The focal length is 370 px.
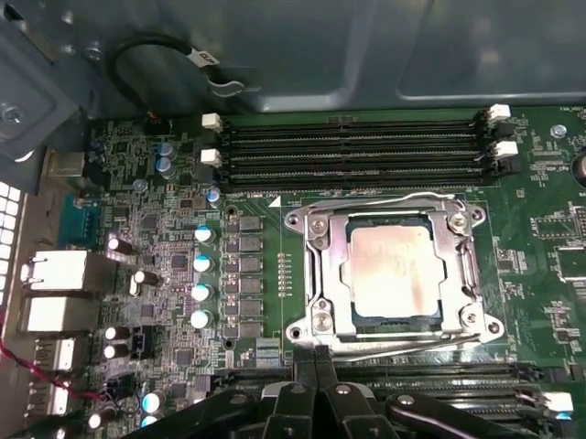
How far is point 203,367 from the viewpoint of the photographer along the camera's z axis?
0.171 meters

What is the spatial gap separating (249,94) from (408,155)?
0.091m

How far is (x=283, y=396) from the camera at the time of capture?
0.344 feet

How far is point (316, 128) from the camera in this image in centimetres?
19.7

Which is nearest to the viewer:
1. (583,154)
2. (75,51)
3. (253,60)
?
(75,51)

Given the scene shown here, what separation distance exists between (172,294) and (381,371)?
4.18 inches

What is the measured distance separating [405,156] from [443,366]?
0.105 meters

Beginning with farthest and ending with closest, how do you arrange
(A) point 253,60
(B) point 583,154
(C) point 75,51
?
1. (B) point 583,154
2. (A) point 253,60
3. (C) point 75,51

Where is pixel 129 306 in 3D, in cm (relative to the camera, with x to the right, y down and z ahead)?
(-8.0, 4.1, 17.8)

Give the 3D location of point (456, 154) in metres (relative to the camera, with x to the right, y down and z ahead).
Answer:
(0.087, -0.037, 0.191)

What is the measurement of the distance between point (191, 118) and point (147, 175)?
1.59 inches

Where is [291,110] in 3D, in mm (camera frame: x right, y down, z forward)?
(0, -64, 204)

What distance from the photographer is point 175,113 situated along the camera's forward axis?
0.666ft

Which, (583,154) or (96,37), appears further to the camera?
(583,154)

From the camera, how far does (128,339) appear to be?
0.167 metres

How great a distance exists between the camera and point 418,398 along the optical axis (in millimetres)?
108

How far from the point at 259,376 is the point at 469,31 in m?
0.175

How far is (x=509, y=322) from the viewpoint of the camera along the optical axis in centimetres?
17.2

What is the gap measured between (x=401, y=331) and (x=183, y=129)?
15.6 cm

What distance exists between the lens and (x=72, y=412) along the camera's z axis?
0.156m

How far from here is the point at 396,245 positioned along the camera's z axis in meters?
0.175

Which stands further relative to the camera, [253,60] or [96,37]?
[253,60]

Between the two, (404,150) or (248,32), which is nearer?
(248,32)
